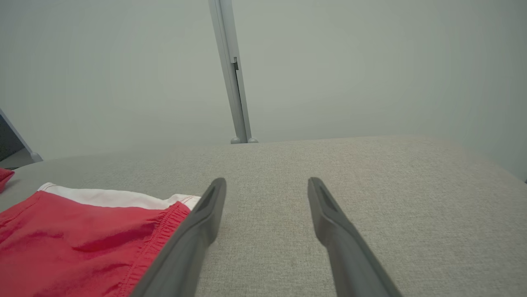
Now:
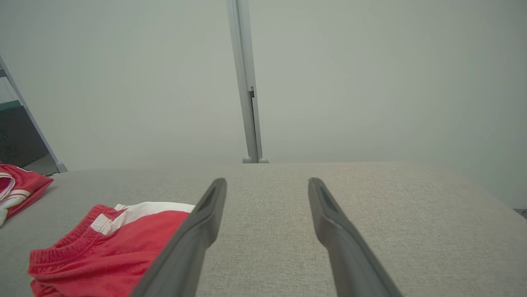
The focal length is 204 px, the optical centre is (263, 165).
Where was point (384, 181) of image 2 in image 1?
[386, 157]
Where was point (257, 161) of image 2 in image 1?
[246, 139]
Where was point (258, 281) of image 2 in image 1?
[240, 284]
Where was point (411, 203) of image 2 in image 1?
[417, 181]
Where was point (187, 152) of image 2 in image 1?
[169, 135]
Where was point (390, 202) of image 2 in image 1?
[393, 181]
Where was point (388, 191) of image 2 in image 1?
[390, 168]
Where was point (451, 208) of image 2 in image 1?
[463, 185]
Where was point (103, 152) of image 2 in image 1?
[79, 140]
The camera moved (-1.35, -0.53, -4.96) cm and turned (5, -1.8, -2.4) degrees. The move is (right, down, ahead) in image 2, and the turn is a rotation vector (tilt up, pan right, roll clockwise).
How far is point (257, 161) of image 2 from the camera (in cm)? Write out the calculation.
Match in image 1: (246, 139)
Lens distortion: small
With the camera's turn undone = (246, 139) rotated by (-5, 1.8, 2.4) degrees = (253, 156)
Parallax in y = 156 - 161 = -5 px, too small to triangulate
Depth ≈ 82.6 cm
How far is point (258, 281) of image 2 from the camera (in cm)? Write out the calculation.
Match in image 1: (240, 284)
Lens distortion: small
With the camera's turn undone = (240, 284) rotated by (-5, 1.8, 2.4) degrees = (240, 308)
Parallax in y = 308 - 281 = 27 px
Pixels from centre = 308 - 165 = 143 px
Depth = (focal length * move down - pixels from centre * move ahead) / parallax = (204 * (-0.53) - 143 * (-4.96)) / 27 = (-108.12 - (-709.28)) / 27 = 601.16 / 27 = 22.3 cm
